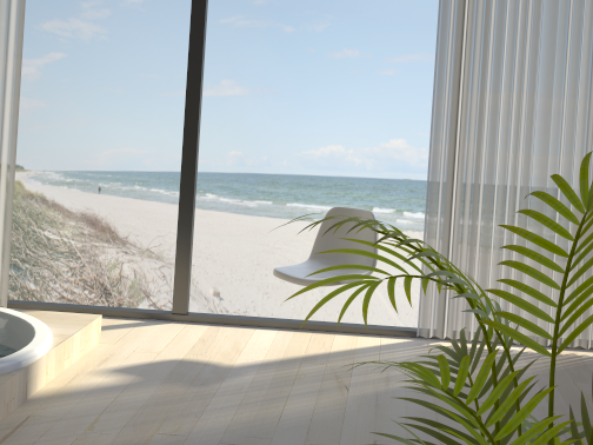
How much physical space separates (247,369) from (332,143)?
1115 centimetres

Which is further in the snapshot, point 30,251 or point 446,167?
point 30,251

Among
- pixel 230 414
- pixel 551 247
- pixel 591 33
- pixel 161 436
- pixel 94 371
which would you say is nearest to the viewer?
pixel 551 247

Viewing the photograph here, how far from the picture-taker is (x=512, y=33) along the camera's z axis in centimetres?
509

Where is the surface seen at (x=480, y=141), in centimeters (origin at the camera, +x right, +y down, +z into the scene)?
(92, -40, 515)

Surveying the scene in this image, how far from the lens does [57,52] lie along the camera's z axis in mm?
14913

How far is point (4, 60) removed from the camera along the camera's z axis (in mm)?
5385

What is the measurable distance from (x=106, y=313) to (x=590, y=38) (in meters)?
2.84

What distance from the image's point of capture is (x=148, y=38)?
1526cm

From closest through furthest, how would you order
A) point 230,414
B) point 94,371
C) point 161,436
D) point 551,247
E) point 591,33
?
point 551,247 → point 161,436 → point 230,414 → point 94,371 → point 591,33

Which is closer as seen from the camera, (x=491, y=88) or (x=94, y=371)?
(x=94, y=371)

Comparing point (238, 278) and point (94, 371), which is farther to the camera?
point (238, 278)

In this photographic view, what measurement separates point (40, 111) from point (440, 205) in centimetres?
1073

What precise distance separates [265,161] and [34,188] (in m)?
3.31

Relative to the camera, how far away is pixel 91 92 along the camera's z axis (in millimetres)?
15148

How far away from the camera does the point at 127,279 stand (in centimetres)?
1565

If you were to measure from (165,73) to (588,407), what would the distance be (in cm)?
1188

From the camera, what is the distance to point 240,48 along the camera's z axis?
15.5m

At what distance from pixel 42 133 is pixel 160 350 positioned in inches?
420

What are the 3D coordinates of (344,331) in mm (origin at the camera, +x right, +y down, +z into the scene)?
(248, 555, 5431)

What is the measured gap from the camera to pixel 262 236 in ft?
51.8

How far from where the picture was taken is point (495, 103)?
5.13m

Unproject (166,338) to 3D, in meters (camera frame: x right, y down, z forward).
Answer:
(-0.62, 0.55, 5.14)
